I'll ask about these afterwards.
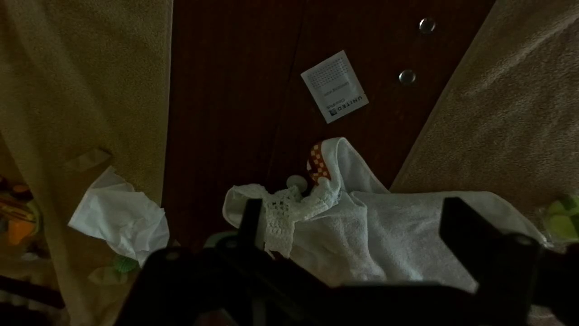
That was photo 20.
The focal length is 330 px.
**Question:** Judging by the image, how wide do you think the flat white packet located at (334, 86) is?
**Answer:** Around 6.4cm across.

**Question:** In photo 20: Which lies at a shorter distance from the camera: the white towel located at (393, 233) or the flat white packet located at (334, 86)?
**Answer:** The flat white packet, it seems.

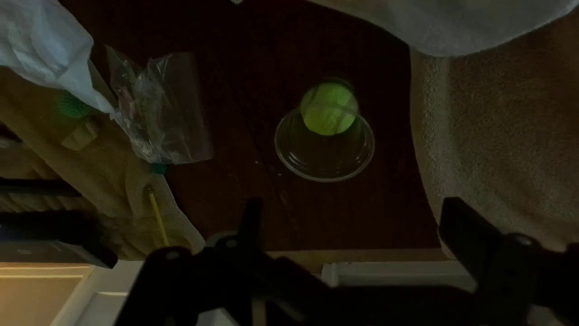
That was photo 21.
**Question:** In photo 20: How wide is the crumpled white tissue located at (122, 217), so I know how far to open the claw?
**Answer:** Looks like 15.1cm.

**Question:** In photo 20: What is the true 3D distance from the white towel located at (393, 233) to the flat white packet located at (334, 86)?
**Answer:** They're about 25.4cm apart.

